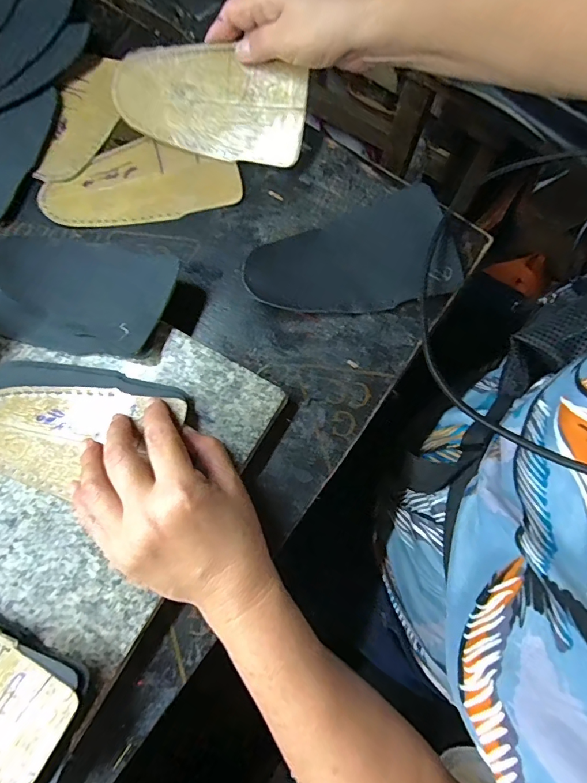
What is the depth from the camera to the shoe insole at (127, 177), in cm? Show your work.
Opposite edges: (36, 196), (240, 174)
Real size across the view ≈ 17.6 cm
Size in pixels = √((240 - 36)² + (196 - 174)²) = 205 px
Focal length ≈ 440 px
Distance = focal length · real size / size in pixels = 440 · 17.6 / 205 = 37.8 cm
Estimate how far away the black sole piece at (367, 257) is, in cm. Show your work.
Opposite edges: (249, 291), (443, 212)
Real size across the view ≈ 16.7 cm
Size in pixels = √((443 - 249)² + (291 - 212)²) = 209 px
Distance = focal length · real size / size in pixels = 440 · 16.7 / 209 = 35.2 cm
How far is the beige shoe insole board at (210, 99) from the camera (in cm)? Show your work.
Opposite edges: (112, 86), (305, 113)
Real size across the view ≈ 16.2 cm
Size in pixels = √((305 - 112)² + (113 - 86)²) = 195 px
Distance = focal length · real size / size in pixels = 440 · 16.2 / 195 = 36.6 cm
